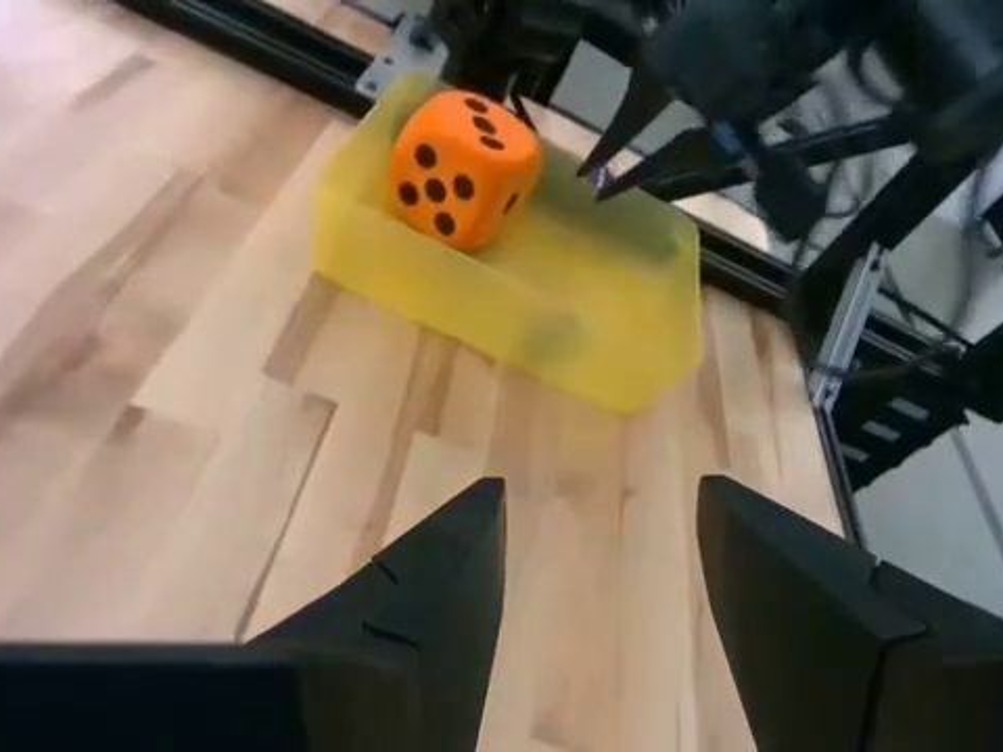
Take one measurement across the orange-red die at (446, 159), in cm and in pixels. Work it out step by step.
Real size ≈ 9.5 cm
Endpoints: (399, 136), (524, 199)
Size in pixels = √((524 − 399)² + (199 − 136)²) = 140 px
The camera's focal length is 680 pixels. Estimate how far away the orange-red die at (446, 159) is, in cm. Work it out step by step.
Depth = focal length × real size / size in pixels = 680 × 9.5 / 140 = 46.1 cm
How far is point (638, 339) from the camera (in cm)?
52.2
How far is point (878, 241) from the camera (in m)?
0.590
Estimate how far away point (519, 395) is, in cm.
43.1
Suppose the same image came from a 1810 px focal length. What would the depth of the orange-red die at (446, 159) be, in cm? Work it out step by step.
Depth = focal length × real size / size in pixels = 1810 × 9.5 / 140 = 122.8 cm
